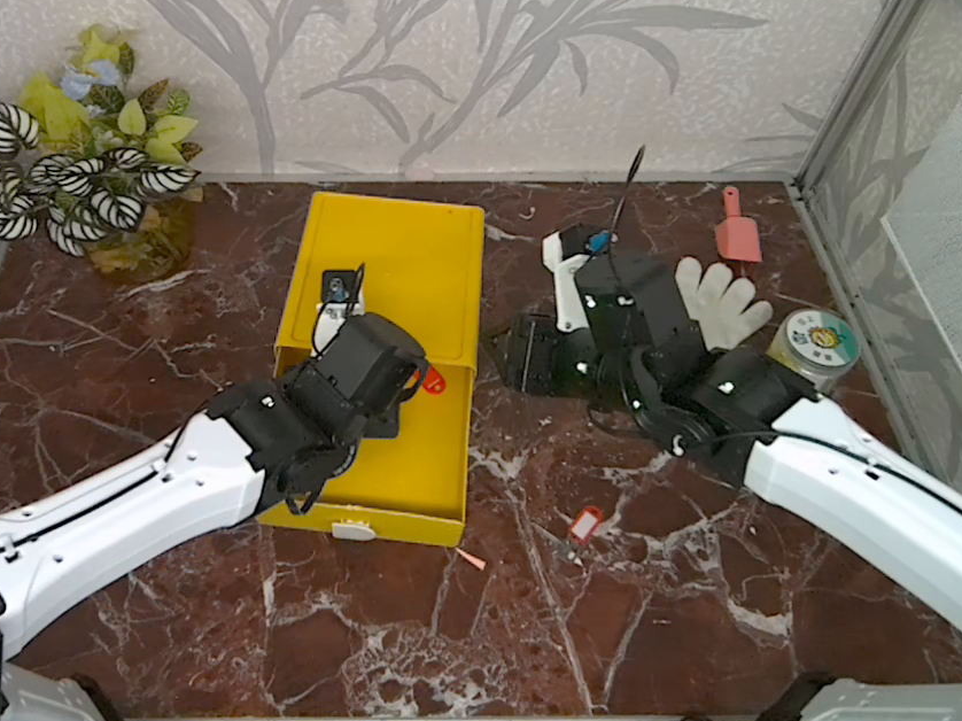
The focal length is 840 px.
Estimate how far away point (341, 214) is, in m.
0.892
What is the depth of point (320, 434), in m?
0.586
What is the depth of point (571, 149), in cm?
124.0
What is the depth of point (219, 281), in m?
1.120
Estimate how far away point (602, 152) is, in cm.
124.7
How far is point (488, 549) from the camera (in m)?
0.889
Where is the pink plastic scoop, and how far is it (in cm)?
(739, 241), 113.2 cm
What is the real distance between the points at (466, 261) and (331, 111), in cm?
42.3
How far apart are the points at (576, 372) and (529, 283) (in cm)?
46.0
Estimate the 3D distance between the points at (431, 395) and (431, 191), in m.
0.463
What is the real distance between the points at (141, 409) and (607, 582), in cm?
55.2
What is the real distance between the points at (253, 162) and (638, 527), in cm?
72.1
